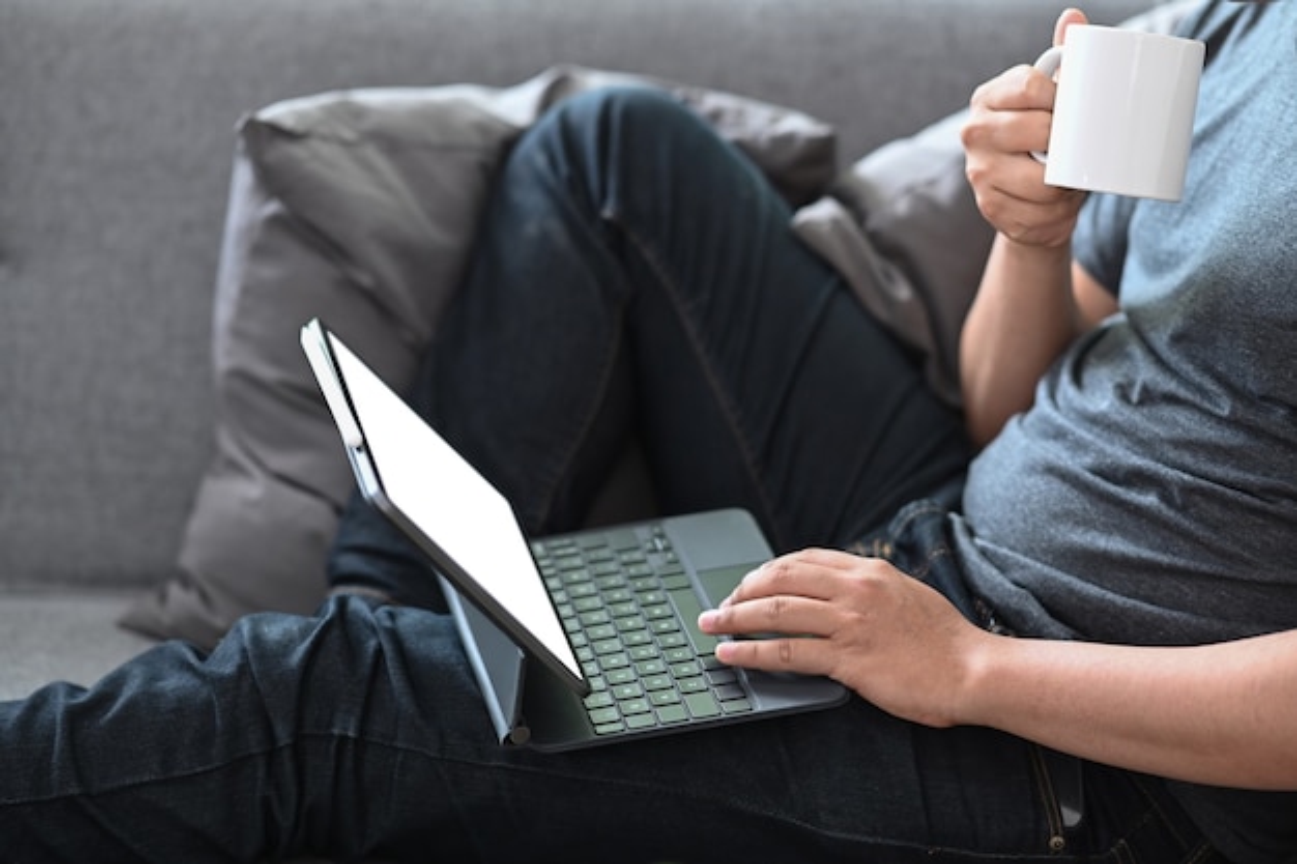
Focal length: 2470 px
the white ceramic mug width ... 0.08 metres
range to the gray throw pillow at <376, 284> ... 1.80 metres
